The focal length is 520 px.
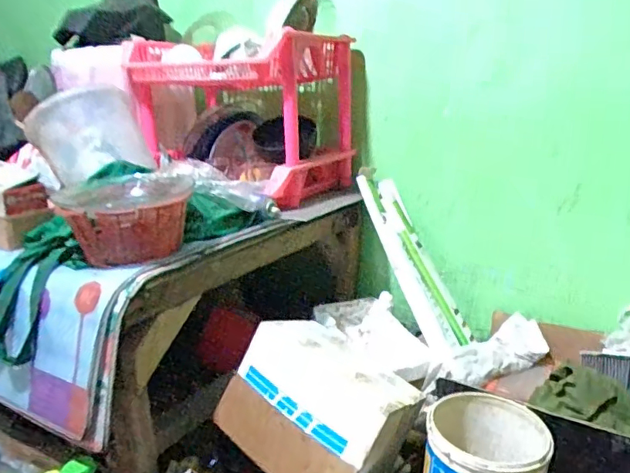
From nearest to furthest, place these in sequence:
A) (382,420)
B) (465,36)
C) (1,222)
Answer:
(382,420) < (1,222) < (465,36)

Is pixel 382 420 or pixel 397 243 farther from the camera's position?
pixel 397 243

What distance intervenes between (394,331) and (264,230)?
431 mm

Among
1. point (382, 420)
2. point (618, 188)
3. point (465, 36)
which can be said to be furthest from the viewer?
point (465, 36)

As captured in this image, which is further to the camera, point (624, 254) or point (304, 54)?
point (304, 54)

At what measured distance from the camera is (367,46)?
47.10 inches

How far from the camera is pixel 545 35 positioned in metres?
0.986

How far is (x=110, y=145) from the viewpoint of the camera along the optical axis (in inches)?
42.04

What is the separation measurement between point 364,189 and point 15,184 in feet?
2.243

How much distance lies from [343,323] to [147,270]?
1.806 ft

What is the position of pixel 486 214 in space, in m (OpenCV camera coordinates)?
(0.396, -0.051, 1.165)

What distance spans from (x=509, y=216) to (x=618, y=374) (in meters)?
0.406

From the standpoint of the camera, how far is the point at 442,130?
3.868 ft

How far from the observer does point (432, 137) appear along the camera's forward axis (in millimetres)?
1192

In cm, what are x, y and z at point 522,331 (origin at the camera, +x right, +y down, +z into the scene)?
(46.0, 21.1, 112.1)

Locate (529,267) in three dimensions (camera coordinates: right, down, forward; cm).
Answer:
(48.7, 6.9, 114.5)

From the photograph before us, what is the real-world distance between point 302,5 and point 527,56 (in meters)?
0.472

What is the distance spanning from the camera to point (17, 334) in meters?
0.787

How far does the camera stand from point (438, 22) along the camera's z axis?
43.87 inches

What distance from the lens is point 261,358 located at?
34.31 inches

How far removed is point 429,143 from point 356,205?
228 mm

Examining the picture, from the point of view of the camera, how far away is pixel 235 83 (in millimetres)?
1019

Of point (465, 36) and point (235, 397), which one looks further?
point (465, 36)
